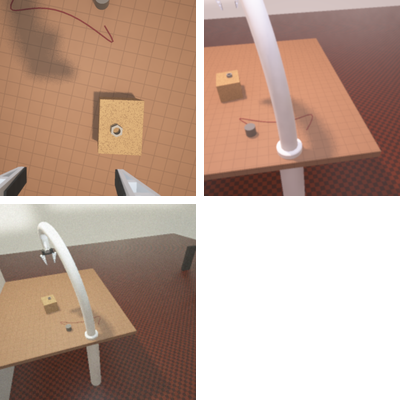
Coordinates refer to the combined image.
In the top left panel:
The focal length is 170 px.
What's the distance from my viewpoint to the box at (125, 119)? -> 16.4 inches.
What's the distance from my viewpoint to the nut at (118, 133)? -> 16.1 inches.
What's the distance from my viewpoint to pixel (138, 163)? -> 20.4 inches.
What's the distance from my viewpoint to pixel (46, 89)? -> 19.6 inches.
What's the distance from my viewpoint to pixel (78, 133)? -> 20.0 inches.
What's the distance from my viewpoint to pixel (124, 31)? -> 19.3 inches.
